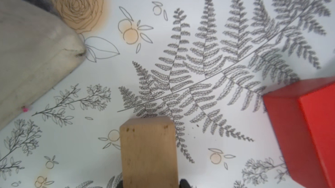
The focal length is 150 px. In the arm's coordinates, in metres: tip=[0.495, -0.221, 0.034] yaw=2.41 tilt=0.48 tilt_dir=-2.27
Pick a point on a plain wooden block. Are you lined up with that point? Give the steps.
Plain wooden block: at (149, 165)
Where the gripper would land: (150, 186)
Gap right in the image: about 0.000 m
Gap up in the image: about 0.018 m
Image right, in the arm's axes = (cos(yaw), sin(yaw)) = (cos(2.41), sin(2.41)) = (-0.744, 0.668)
Image up, in the arm's axes = (-sin(yaw), cos(yaw)) = (-0.668, -0.744)
Move = gap right * image right + gap up * image up = 0.000 * (-0.744, 0.668) + 0.018 * (-0.668, -0.744) = (-0.012, -0.013) m
New position = tip + move = (0.495, -0.221) + (-0.012, -0.013) = (0.483, -0.234) m
Distance to move = sqrt((-0.012)^2 + (-0.013)^2) = 0.018 m
Lined up (within 0.02 m)? 0.018 < 0.02, so yes
